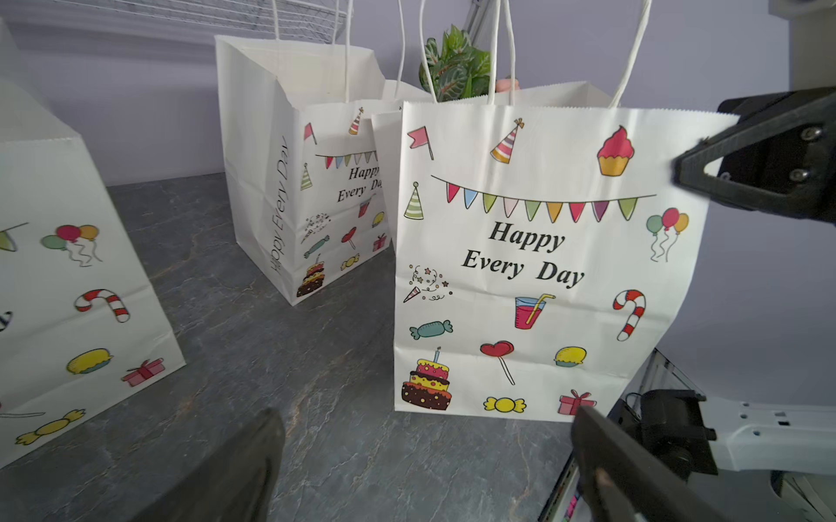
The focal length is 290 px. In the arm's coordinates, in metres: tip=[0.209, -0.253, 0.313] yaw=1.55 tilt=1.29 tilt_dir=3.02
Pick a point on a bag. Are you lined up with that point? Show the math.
Bag: pixel (544, 259)
Going straight down, the gripper lands: below the image
Error right in the image ≈ 0.091 m
Error up in the image ≈ 0.108 m
Image right, in the arm's axes = (cos(yaw), sin(yaw)) = (cos(1.55), sin(1.55)) = (0.021, 1.000)
Image up, in the arm's axes = (-sin(yaw), cos(yaw)) = (-1.000, 0.021)
Move = error right * image right + error up * image up = 0.091 * (0.021, 1.000) + 0.108 * (-1.000, 0.021) = (-0.106, 0.093) m
Target = tip + move = (0.209, -0.253) + (-0.106, 0.093) = (0.103, -0.160) m
Distance to move = sqrt((-0.106)^2 + 0.093^2) = 0.141 m
Lined up (within 0.02 m)? 0.141 >= 0.02, so no
